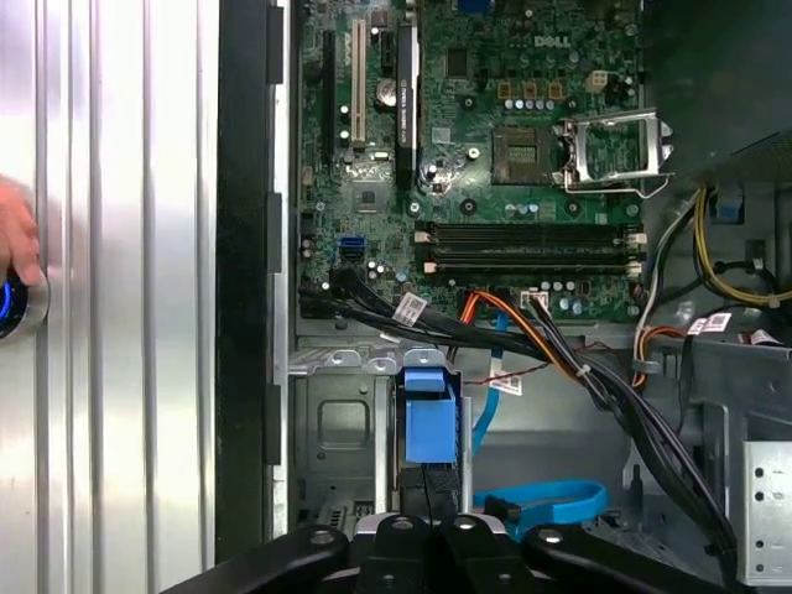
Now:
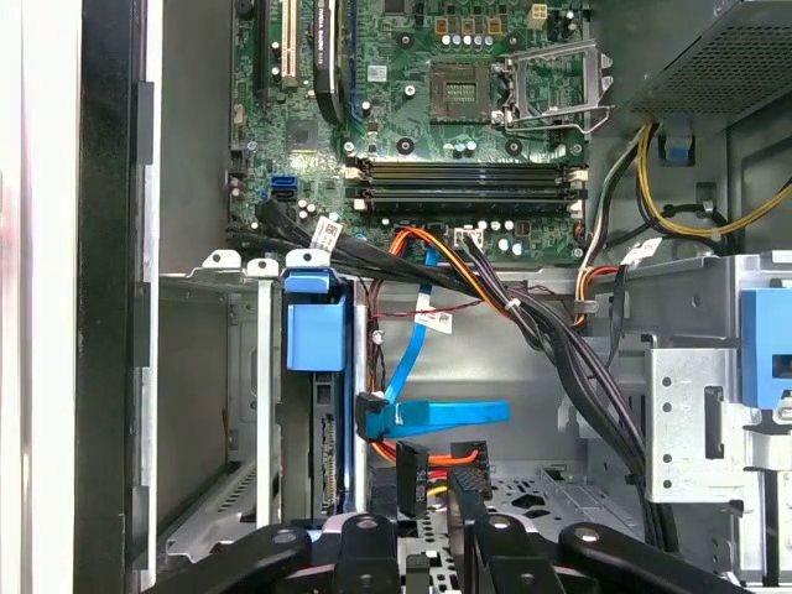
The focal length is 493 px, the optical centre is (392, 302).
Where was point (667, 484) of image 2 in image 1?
[760, 568]
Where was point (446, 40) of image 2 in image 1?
[508, 104]
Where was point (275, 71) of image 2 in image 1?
[344, 134]
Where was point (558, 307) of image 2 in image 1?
[614, 361]
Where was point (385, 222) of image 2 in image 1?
[451, 282]
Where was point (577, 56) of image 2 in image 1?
[635, 121]
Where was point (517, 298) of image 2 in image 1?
[587, 364]
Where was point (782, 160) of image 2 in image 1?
out of view
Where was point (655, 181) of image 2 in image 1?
[708, 240]
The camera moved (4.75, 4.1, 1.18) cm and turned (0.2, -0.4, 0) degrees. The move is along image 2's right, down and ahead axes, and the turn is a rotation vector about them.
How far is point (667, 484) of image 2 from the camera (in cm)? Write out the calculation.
Same point in image 1: (760, 568)
Lens distortion: small
Corrected for the turn = (760, 568) rotated by (-0.2, 0.4, 0) degrees = (766, 572)
Shift in x = 766 - 667 = 99 px
Pixels from centre = 766 - 392 = 374 px
Depth = (focal length * move right - pixels from centre * move ahead) / shift = (493 * 4.75 - 374 * 1.18) / 99 = (2341.75 - 441.32) / 99 = 1900.43 / 99 = 19.2 cm
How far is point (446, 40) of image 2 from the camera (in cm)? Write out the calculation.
Same point in image 1: (508, 104)
Lens distortion: small
Corrected for the turn = (508, 104) rotated by (-0.2, 0.4, 0) degrees = (511, 106)
Shift in y = 106 - 40 = 66 px
Pixels from centre = 106 - 302 = -196 px
Depth = (focal length * move down - pixels from centre * move ahead) / shift = (493 * 4.1 - (-196) * 1.18) / 66 = (2021.3 - (-231.28)) / 66 = 2252.58 / 66 = 34.1 cm
